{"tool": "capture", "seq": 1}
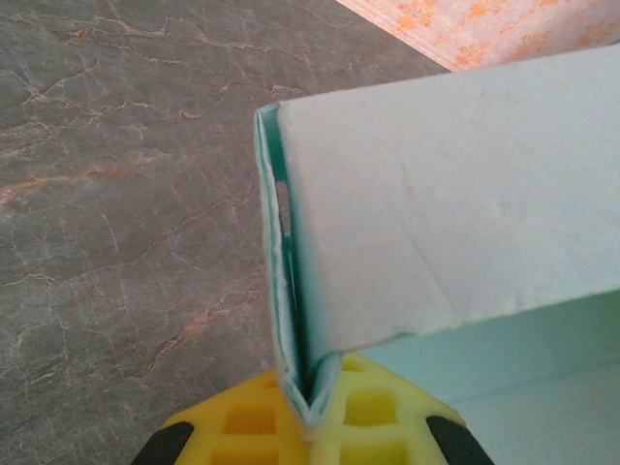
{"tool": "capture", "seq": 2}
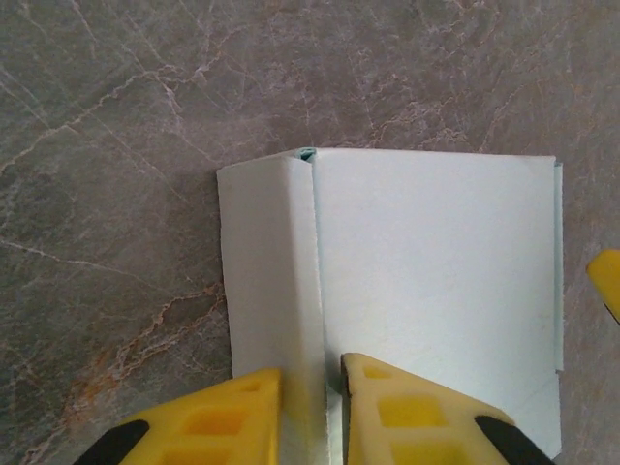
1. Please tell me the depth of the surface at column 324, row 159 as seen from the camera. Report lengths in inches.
3.6 inches
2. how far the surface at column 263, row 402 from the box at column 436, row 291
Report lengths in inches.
2.8 inches
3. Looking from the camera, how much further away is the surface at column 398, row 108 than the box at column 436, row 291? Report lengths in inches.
1.8 inches
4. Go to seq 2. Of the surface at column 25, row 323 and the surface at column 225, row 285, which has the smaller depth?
the surface at column 25, row 323
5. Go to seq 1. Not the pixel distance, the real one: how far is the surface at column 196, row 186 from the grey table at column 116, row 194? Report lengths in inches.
1.9 inches
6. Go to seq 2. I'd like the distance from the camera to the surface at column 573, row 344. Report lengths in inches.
12.4 inches
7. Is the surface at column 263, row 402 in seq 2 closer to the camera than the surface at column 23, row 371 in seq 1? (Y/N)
Y
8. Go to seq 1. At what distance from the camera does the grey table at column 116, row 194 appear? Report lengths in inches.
8.4 inches
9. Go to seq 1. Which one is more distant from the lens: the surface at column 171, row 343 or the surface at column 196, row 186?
the surface at column 196, row 186
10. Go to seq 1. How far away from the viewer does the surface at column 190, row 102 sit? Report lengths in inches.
10.4 inches
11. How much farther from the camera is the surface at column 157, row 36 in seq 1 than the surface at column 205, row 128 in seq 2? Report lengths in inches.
5.9 inches
